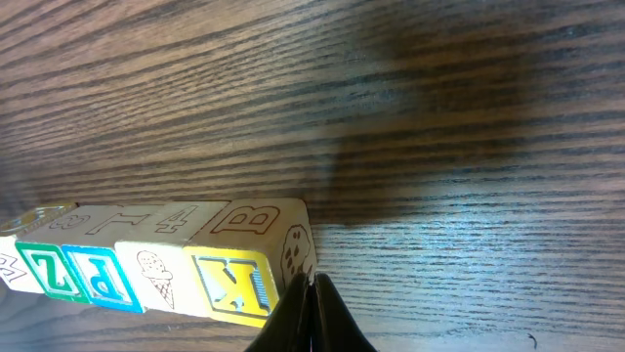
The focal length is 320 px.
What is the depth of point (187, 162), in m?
0.120
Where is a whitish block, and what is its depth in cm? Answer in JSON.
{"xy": [150, 254], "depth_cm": 9.8}
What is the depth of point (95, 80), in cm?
11.8
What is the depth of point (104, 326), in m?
0.201
